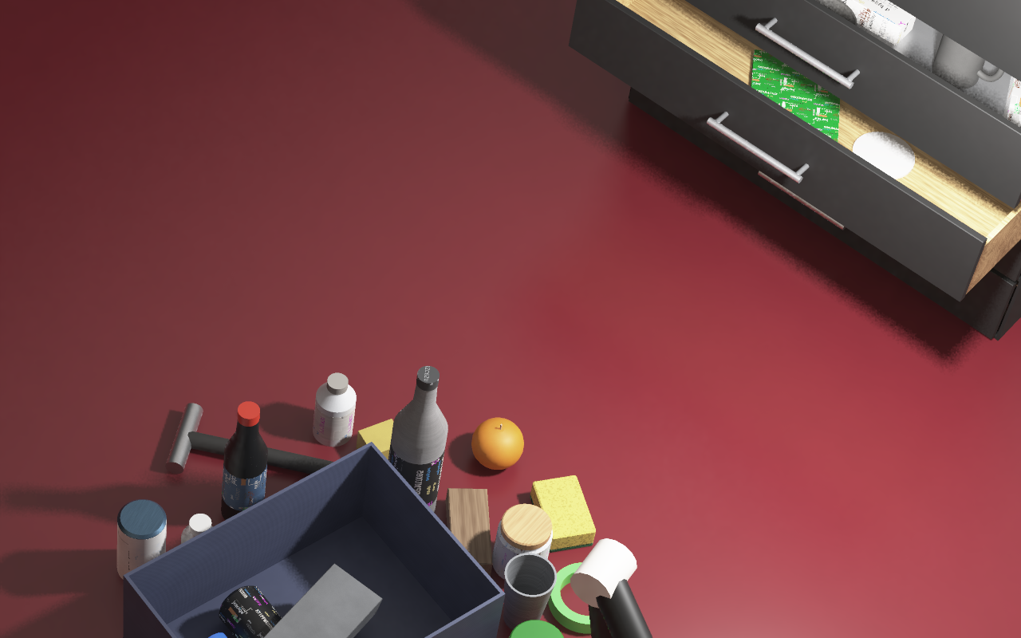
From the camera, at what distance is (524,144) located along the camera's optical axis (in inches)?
163.12

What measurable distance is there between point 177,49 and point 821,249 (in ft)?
3.61

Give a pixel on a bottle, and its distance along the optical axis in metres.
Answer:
(420, 438), 3.481 metres

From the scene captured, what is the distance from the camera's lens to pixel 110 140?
4041mm

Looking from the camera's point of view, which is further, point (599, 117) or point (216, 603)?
point (599, 117)

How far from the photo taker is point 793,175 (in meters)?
3.68

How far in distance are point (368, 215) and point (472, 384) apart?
36.4 cm

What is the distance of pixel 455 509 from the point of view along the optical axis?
3618mm

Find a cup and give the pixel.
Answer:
(527, 588)

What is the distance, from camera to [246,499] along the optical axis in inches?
139.59

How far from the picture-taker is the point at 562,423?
3.78 meters

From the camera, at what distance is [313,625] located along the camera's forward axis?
338.9 centimetres

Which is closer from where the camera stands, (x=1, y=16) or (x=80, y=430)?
(x=80, y=430)

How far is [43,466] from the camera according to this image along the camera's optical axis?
3.62 meters

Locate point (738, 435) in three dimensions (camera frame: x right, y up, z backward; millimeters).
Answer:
(340, -173, -3808)

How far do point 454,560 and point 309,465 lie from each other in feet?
1.04

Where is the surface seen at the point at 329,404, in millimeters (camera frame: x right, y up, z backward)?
(-259, -122, -3641)

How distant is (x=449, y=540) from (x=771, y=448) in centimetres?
60.8

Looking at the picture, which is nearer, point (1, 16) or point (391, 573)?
point (391, 573)
